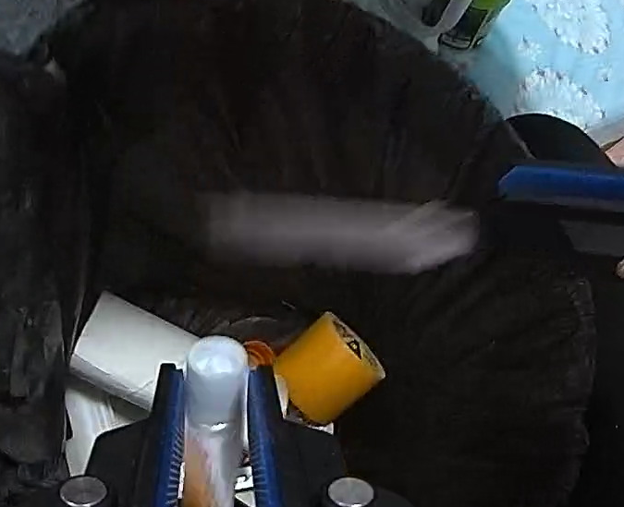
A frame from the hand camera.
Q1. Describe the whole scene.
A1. A gripper with blue-lined jaws is over a container lined with black plastic, holding a whitish tube or bottle. Inside are a white cylinder, a yellow-orange cylinder and other items, and a blurry pale object appears above them. At the top right there is a light blue surface with white flower-like patterns and part of a green item.

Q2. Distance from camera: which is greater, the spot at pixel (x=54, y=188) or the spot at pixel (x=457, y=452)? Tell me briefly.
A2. The spot at pixel (x=457, y=452) is the farther one.

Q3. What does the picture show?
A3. A gripper holds a whitish tube or bottle over a black-lined bin containing several discarded-looking items.

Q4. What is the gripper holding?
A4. A whitish tube or bottle

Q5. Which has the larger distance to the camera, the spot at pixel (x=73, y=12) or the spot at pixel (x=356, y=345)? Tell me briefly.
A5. Probably the spot at pixel (x=356, y=345).

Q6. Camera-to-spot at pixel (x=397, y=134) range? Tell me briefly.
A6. I'd estimate 230 mm.

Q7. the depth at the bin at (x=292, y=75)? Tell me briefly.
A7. 205 mm, roughly.

